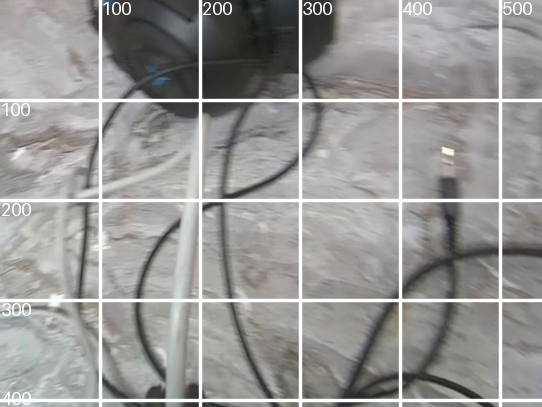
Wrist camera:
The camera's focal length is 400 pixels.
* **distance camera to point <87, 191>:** 0.271 m
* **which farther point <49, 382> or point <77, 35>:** point <77, 35>
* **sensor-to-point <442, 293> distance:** 0.231 m
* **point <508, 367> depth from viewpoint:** 0.217 m
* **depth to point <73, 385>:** 0.223 m
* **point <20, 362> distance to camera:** 0.229 m
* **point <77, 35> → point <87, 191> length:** 0.164 m
